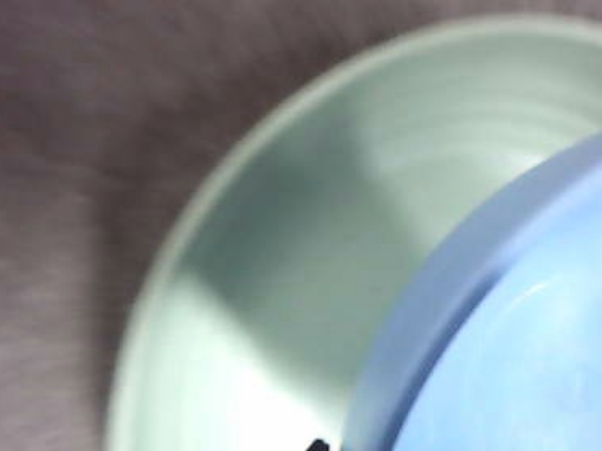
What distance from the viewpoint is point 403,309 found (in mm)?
113

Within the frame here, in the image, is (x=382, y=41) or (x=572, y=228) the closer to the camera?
(x=572, y=228)

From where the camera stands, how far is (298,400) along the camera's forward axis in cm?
19.0

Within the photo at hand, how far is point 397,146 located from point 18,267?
9.6 cm

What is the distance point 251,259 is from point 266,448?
52mm

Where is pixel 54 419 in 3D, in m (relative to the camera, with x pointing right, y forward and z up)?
(-0.060, 0.180, -0.048)

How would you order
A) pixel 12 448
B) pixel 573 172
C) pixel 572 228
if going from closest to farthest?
pixel 573 172 → pixel 572 228 → pixel 12 448

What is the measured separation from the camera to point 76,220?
179 millimetres

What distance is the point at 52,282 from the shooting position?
0.178 meters

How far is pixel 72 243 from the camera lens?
17.9 cm

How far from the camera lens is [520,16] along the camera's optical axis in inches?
7.95

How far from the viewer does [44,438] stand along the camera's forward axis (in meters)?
0.180

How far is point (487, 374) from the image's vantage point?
15.6 cm

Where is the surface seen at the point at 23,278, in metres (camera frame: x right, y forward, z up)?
(-0.065, 0.177, -0.013)

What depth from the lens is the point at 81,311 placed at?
7.09 inches

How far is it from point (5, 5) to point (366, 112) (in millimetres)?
84

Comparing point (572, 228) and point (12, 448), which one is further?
point (12, 448)

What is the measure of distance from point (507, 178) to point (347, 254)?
0.049 meters

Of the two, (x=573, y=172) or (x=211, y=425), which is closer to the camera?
(x=573, y=172)

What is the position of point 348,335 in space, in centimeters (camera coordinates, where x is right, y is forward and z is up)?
(1.2, 19.0, -2.9)

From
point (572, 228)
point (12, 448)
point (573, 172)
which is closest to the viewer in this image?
point (573, 172)

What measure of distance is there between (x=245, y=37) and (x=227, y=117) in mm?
20

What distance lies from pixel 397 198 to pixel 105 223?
0.238ft
